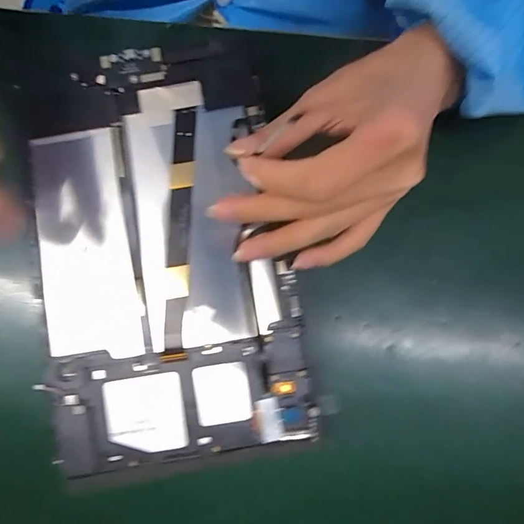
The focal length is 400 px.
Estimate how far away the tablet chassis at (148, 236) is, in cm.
22.9
